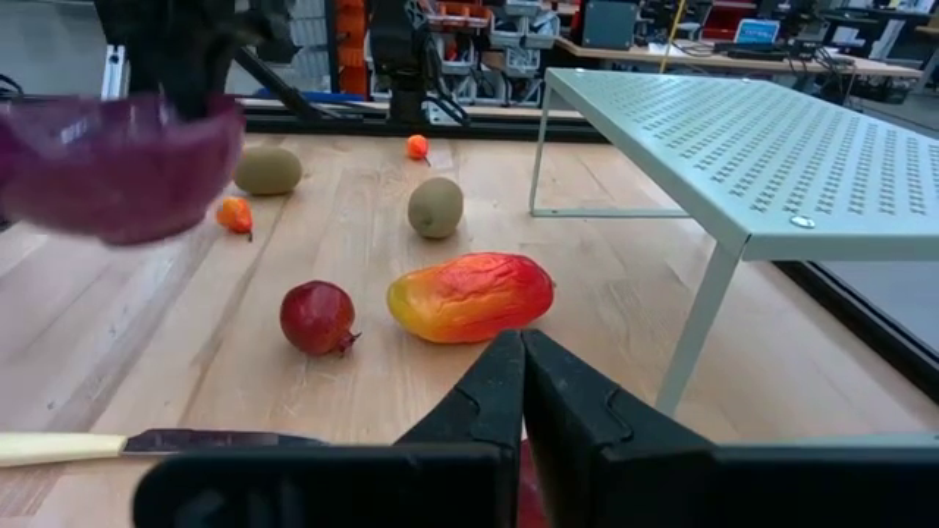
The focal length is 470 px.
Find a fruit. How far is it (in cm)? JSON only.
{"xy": [471, 298], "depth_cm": 32.5}
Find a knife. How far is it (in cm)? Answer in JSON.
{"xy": [27, 448], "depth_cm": 24.3}
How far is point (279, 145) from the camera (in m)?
0.655
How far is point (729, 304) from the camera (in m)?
0.413
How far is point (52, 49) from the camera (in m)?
2.878
